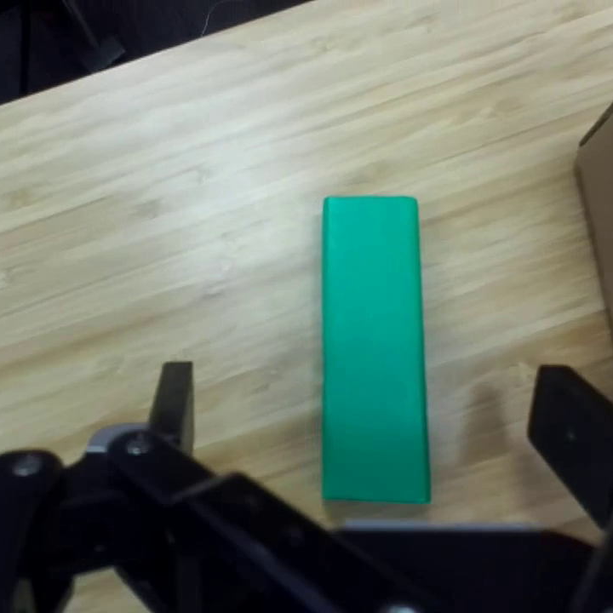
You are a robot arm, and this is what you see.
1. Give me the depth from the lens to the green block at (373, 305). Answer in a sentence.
Measured from the camera, the green block at (373, 305) is 7.2in away.
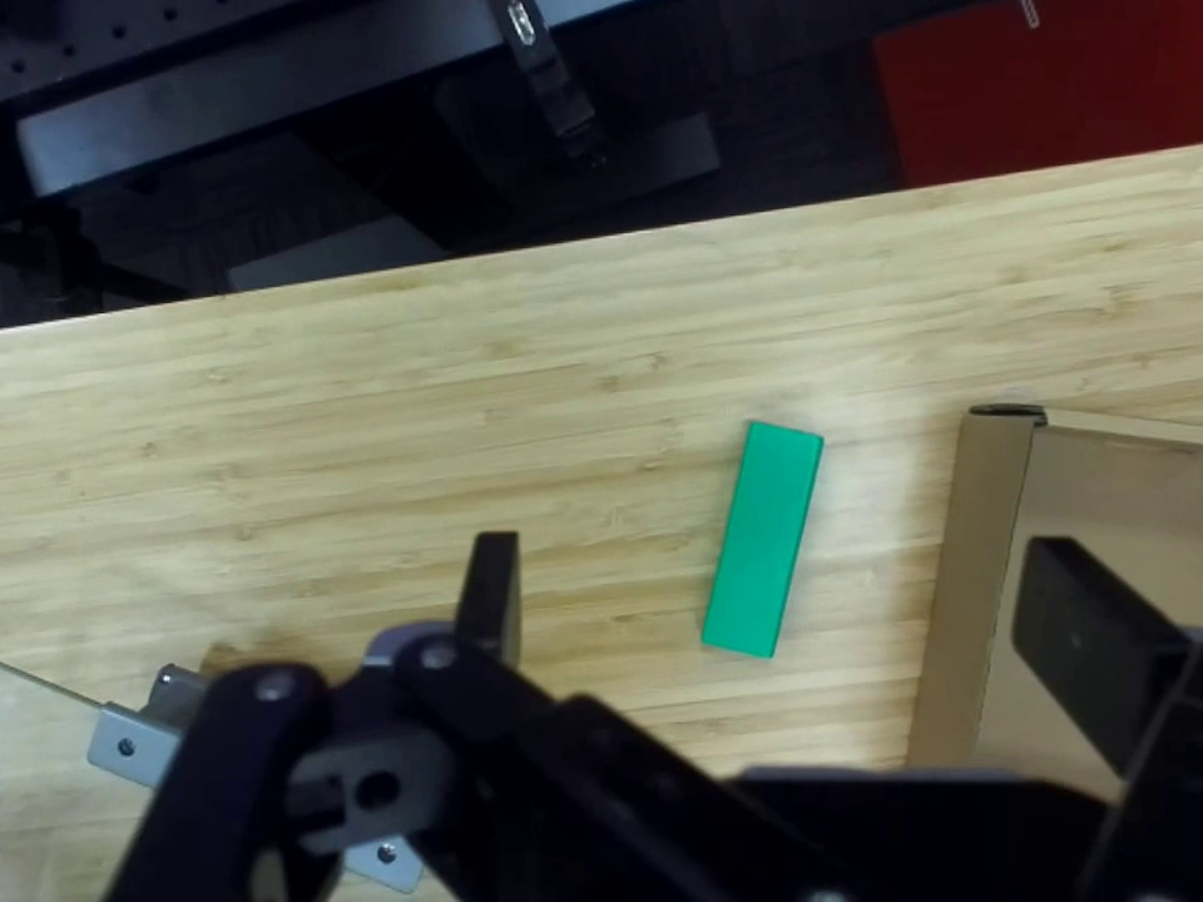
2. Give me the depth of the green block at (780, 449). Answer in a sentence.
Measured from the camera, the green block at (780, 449) is 14.2in away.
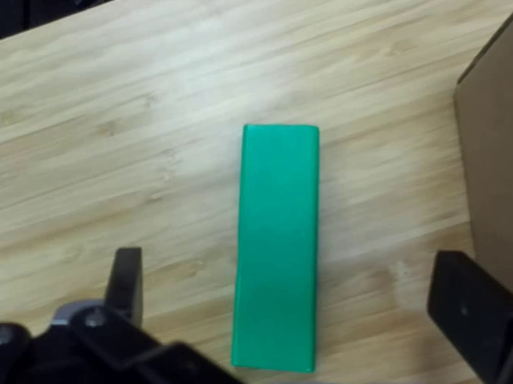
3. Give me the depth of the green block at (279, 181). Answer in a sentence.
Measured from the camera, the green block at (279, 181) is 7.8in away.
